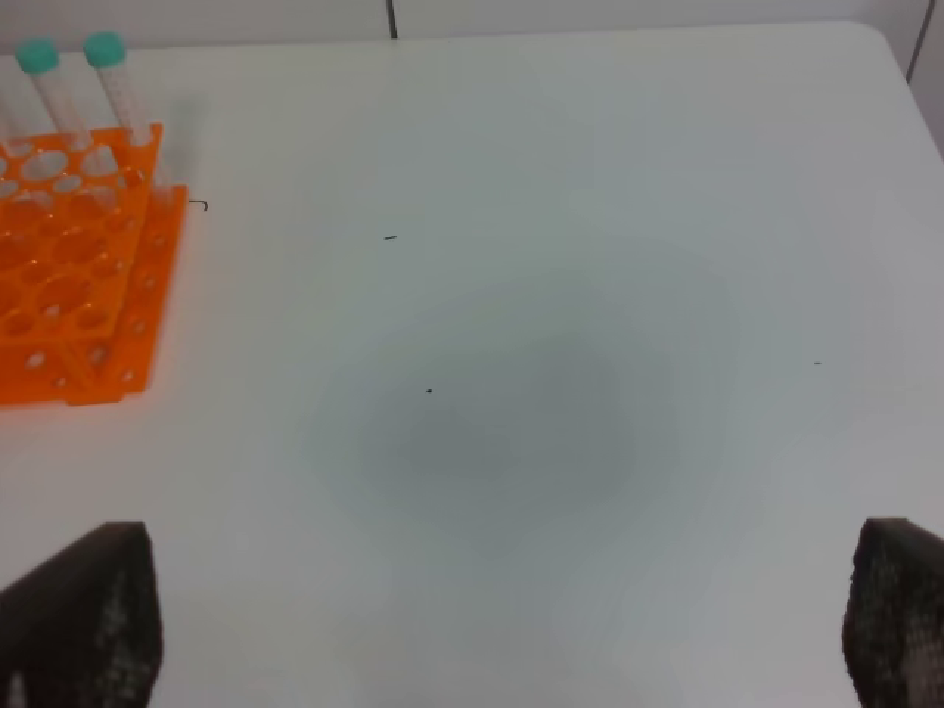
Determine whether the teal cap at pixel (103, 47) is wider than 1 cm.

yep

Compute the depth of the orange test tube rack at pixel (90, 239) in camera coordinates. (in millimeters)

It's 495 mm away.

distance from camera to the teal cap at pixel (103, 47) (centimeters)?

Around 48.9 cm.

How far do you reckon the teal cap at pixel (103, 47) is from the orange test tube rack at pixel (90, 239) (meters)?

My estimate is 0.104 m.

